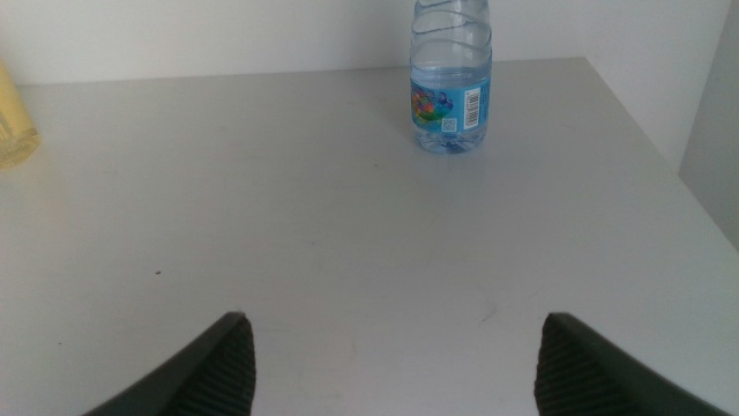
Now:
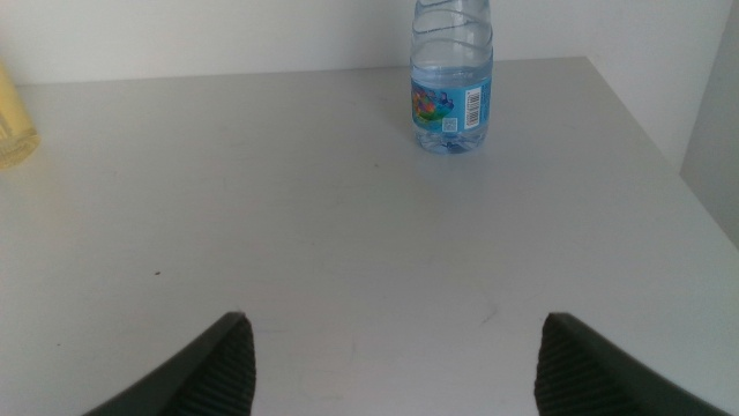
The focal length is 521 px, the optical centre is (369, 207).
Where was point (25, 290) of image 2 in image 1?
[26, 290]
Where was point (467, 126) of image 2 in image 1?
[466, 126]
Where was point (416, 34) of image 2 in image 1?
[415, 34]
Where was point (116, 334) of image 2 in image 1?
[116, 333]
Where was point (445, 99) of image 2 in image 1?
[444, 100]
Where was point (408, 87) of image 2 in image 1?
[407, 87]
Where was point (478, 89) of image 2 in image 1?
[478, 89]
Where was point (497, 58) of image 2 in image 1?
[495, 58]
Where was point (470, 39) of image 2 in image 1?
[469, 40]
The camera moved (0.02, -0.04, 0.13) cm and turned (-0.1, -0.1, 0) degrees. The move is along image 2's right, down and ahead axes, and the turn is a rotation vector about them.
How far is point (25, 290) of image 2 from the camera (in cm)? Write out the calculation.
Match in image 1: (26, 290)
Lens distortion: small
Without the rotation = (26, 290) rotated by (0.1, 0.1, 0) degrees = (27, 289)
Parallax in x = 27 - 25 = 2 px, too small to triangulate
Depth ~ 34.8 cm
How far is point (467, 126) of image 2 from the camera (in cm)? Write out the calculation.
Match in image 1: (466, 126)
Lens distortion: small
Without the rotation = (466, 126) rotated by (0.1, 0.1, 0) degrees = (467, 125)
Parallax in y = 125 - 126 = -1 px, too small to triangulate
Depth ~ 43.8 cm
